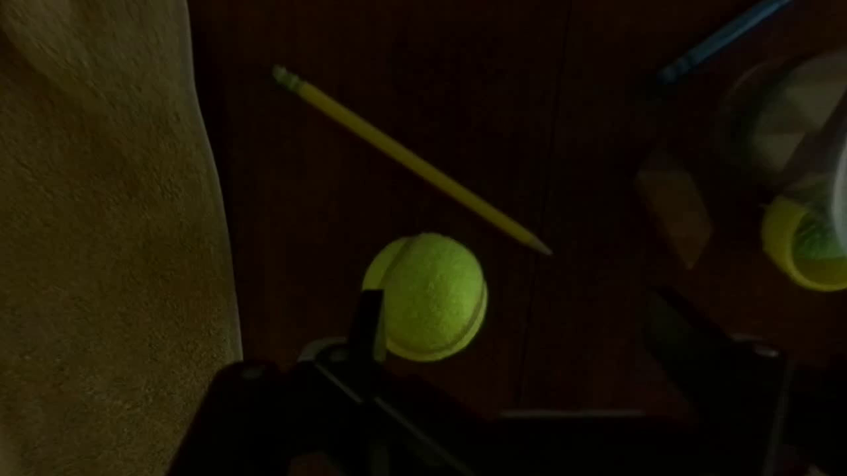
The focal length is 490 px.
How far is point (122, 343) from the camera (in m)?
0.28
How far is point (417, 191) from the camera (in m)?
0.27
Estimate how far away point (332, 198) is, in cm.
26.8
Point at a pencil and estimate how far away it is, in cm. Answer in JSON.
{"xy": [410, 162], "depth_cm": 25.5}
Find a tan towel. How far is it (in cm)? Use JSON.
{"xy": [113, 264], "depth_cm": 26.7}
